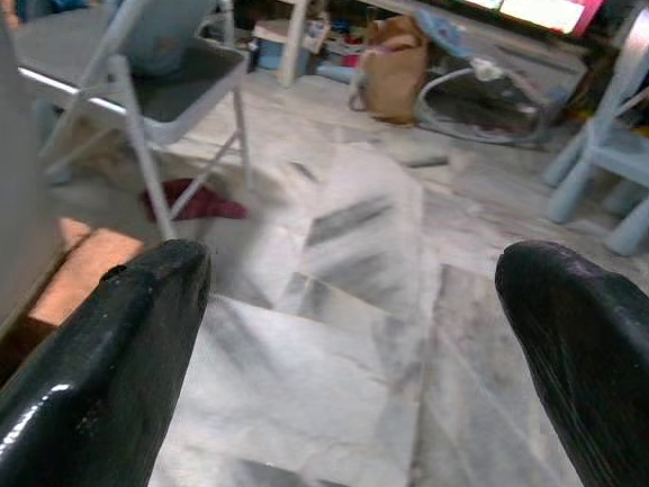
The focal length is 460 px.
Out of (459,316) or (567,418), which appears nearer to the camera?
(567,418)

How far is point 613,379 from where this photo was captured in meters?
0.065

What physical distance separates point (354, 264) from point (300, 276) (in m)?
0.154

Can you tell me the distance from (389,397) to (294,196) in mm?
631

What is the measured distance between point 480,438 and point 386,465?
0.219 m

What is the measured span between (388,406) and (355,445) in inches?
4.30

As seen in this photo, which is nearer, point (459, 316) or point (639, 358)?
point (639, 358)

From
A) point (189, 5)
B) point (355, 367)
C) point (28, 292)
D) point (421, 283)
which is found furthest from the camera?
point (421, 283)

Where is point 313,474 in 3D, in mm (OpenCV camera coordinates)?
(-19, 407, 820)

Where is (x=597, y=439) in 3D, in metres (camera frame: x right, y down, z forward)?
(0.041, 0.029, 0.070)

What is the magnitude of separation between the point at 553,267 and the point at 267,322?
95.3cm

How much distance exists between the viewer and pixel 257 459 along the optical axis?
81.3 centimetres

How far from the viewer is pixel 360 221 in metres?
1.319

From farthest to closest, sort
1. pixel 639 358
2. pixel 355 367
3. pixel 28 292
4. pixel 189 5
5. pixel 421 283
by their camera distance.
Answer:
1. pixel 421 283
2. pixel 355 367
3. pixel 189 5
4. pixel 28 292
5. pixel 639 358

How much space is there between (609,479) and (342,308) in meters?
1.020

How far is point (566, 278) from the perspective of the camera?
3.02 inches

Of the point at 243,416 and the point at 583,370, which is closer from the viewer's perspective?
the point at 583,370

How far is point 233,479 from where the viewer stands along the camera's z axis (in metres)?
0.784

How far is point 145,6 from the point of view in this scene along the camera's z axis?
0.642 meters

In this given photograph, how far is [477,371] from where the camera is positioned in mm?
1049

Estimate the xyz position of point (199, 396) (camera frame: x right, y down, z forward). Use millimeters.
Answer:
(-232, 285, 862)

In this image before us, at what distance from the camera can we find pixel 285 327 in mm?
1006

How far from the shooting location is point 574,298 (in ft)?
0.245
